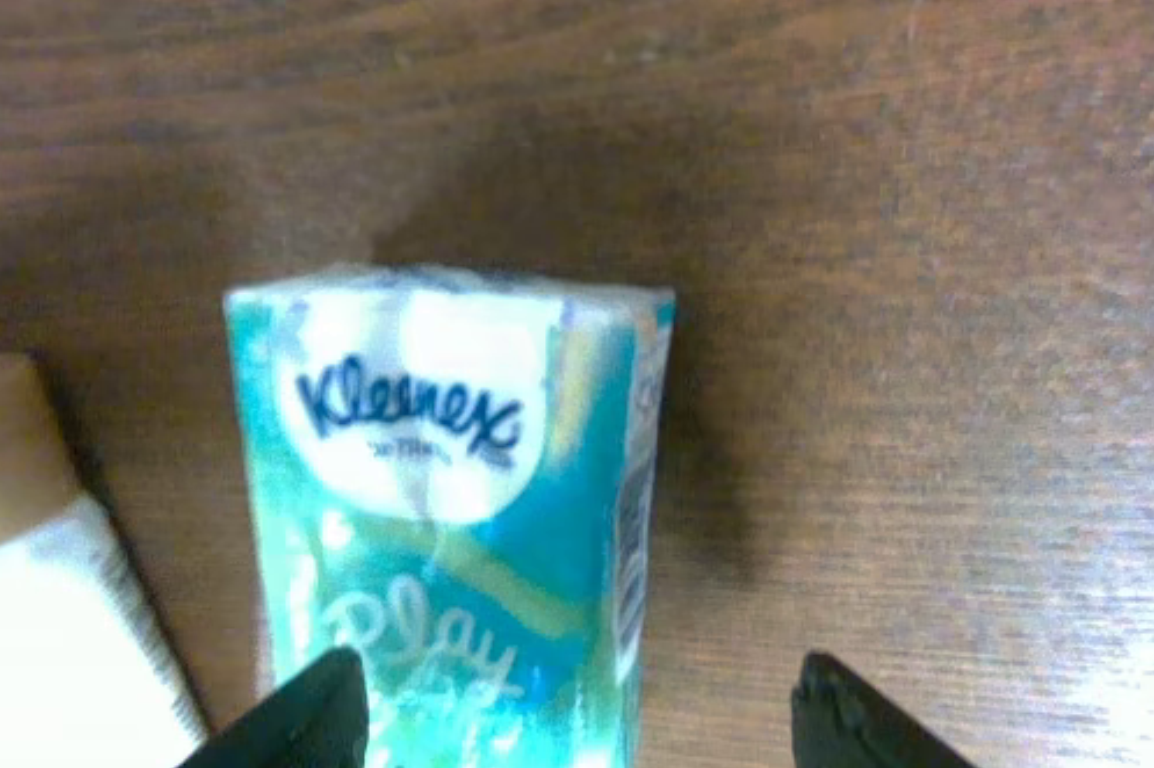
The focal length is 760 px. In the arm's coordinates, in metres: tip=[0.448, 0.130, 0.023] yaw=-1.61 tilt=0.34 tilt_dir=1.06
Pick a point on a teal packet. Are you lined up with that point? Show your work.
Teal packet: pixel (451, 388)
Where the gripper would land: (574, 688)
Offset right in the image ≈ -0.015 m
Offset up in the image ≈ 0.038 m
Image right, in the arm's axes = (cos(yaw), sin(yaw)) = (cos(-1.61), sin(-1.61)) = (-0.039, -0.999)
Image up, in the arm's axes = (-sin(yaw), cos(yaw)) = (0.999, -0.039)
Move = offset right * image right + offset up * image up = -0.015 * (-0.039, -0.999) + 0.038 * (0.999, -0.039) = (0.039, 0.014) m
Target = tip + move = (0.448, 0.130) + (0.039, 0.014) = (0.487, 0.144) m
Distance to move = sqrt(0.039^2 + 0.014^2) = 0.041 m
Lined up (within 0.02 m)? 0.041 >= 0.02, so no
